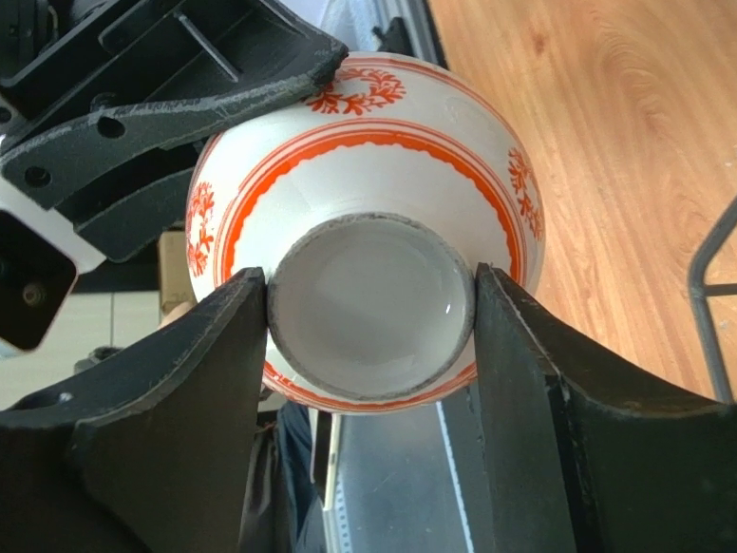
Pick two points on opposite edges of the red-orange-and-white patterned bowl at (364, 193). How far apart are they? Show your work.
Actual span ≈ 8.6 cm
Opposite edges: (291, 108), (460, 387)
Span in pixels = √((460 - 291)² + (387 - 108)²) = 326 px
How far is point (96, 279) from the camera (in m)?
4.341
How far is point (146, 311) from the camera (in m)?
4.319
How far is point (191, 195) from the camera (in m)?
0.178
